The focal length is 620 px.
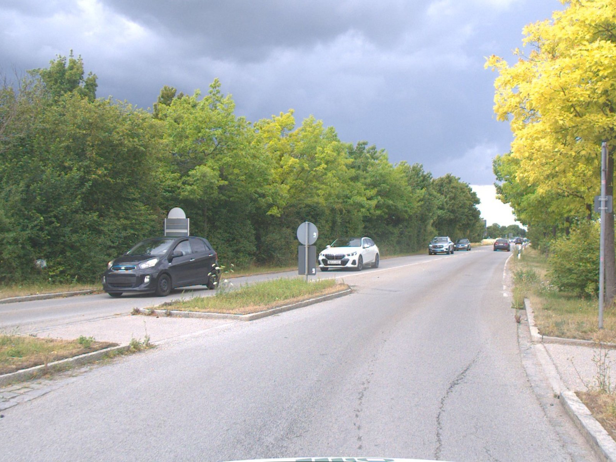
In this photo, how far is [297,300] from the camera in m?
12.8

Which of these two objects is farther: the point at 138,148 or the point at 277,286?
the point at 138,148

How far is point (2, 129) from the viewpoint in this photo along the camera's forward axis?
55.6ft

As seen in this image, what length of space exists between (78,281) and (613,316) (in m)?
14.2

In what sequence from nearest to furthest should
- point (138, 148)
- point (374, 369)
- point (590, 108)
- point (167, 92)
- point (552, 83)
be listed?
1. point (374, 369)
2. point (552, 83)
3. point (590, 108)
4. point (138, 148)
5. point (167, 92)

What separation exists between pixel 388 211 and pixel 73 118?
119 feet

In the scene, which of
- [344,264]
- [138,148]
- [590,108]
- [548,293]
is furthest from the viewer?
[344,264]

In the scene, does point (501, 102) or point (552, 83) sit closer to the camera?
point (552, 83)

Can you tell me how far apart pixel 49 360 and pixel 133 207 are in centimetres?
1499

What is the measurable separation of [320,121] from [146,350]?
27438mm

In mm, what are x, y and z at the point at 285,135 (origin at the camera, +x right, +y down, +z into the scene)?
(-1297, -5180, 35396)

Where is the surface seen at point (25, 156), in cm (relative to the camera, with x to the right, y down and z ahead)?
(-917, -231, 2020)

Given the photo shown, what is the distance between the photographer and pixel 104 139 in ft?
61.5

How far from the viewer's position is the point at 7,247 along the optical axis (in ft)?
51.6

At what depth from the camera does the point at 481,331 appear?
9331mm

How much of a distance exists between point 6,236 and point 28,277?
5.14 feet

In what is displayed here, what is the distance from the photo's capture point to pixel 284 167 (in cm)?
3233

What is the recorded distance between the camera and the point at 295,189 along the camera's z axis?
34137mm

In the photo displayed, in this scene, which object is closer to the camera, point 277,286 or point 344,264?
point 277,286

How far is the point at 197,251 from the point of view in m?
17.0

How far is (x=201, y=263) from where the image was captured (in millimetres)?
16965

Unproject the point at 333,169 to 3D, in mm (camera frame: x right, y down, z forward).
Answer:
(1432, -3259, 34461)

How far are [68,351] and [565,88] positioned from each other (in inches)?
330
